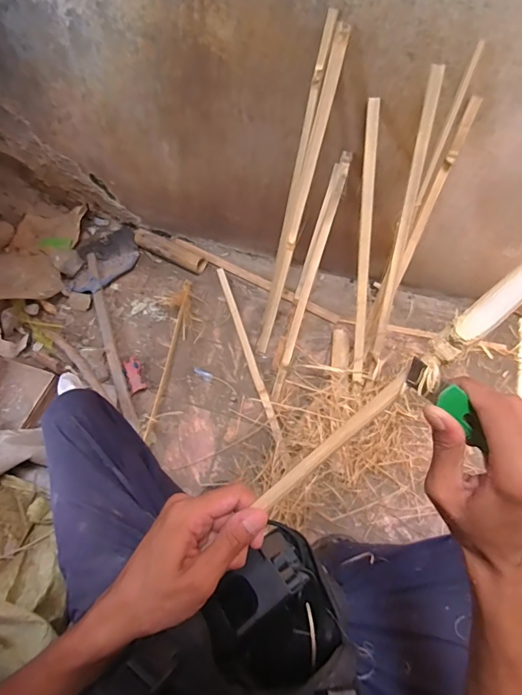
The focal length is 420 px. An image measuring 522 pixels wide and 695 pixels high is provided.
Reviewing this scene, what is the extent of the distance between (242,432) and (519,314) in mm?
865

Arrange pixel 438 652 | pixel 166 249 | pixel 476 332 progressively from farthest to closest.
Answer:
pixel 166 249
pixel 438 652
pixel 476 332

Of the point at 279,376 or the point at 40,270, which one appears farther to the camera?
the point at 40,270

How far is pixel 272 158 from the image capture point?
1073 mm

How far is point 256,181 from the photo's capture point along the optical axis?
3.759 feet

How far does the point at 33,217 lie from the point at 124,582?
1432 millimetres

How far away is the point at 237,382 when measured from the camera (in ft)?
3.725

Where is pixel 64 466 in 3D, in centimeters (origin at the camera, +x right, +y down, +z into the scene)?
(-31.7, 19.0, 65.8)

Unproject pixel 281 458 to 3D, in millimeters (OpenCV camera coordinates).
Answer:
(44, 258, 986)

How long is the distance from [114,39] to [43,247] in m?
0.638

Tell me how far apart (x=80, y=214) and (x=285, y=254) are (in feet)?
2.434

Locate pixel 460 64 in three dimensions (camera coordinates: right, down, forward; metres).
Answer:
(0.360, -0.516, 0.789)

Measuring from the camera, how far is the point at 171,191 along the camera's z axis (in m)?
1.232

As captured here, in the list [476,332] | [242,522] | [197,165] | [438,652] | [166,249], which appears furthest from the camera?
[166,249]

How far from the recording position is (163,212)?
1313 mm

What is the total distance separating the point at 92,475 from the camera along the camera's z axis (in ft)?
2.139

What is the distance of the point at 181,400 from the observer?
1.102 metres

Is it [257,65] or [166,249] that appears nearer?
[257,65]

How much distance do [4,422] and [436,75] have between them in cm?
118.9

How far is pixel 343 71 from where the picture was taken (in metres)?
0.850

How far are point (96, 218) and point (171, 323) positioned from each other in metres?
0.507

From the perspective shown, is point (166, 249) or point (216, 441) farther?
point (166, 249)

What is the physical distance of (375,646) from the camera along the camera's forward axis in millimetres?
561
